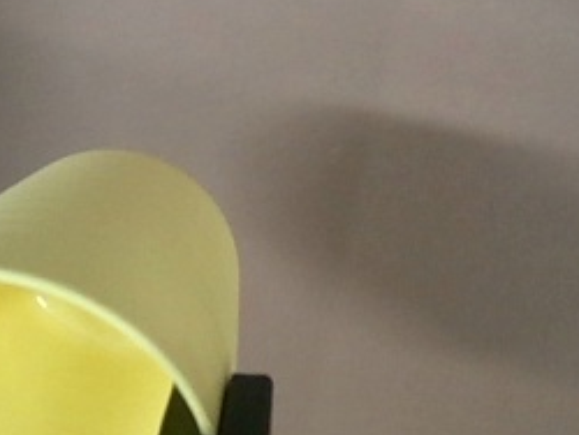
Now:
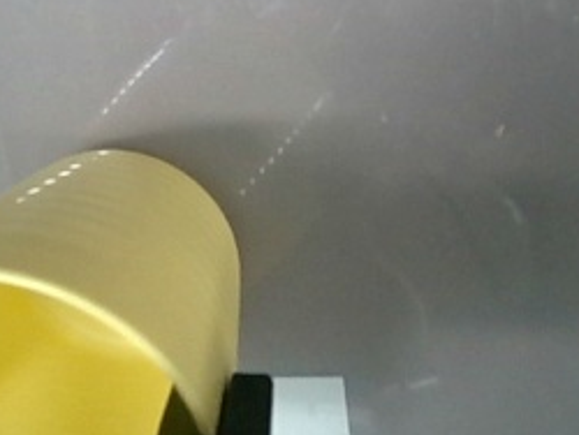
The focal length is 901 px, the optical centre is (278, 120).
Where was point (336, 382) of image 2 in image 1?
out of view
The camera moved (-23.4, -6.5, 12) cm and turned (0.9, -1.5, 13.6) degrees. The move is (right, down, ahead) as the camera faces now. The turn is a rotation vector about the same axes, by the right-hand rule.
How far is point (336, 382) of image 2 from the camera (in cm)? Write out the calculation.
Match in image 1: out of view, so can't triangulate
Depth ≈ 22.3 cm
